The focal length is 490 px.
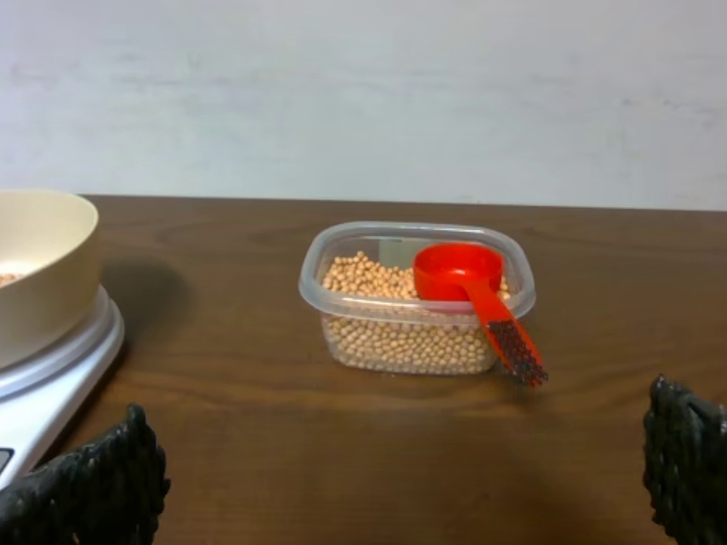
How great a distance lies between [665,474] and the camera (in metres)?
0.081

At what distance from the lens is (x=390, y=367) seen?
347mm

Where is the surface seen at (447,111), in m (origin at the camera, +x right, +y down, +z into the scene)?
(0.097, -0.185, 0.560)

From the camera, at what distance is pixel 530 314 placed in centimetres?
41.4

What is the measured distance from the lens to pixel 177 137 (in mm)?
592

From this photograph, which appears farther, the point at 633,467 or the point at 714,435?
the point at 633,467

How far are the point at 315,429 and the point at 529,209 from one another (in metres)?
0.414

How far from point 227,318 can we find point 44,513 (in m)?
0.346

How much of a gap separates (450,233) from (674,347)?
0.199 m

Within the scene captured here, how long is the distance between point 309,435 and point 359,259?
147 mm

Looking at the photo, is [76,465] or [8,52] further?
[8,52]

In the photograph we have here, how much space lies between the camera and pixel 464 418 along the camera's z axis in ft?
1.044

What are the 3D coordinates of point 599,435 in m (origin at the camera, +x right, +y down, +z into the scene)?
(0.150, 0.103, 0.304)

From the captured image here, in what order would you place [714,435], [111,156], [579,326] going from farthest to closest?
[111,156], [579,326], [714,435]

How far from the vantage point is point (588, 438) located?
30.2 centimetres

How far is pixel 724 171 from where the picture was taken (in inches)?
22.63

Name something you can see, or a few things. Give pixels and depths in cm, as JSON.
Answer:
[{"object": "red scoop", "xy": [471, 289], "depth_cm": 30.9}, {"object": "white scale", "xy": [52, 371], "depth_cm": 31.4}]

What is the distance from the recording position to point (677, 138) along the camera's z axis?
1.833ft
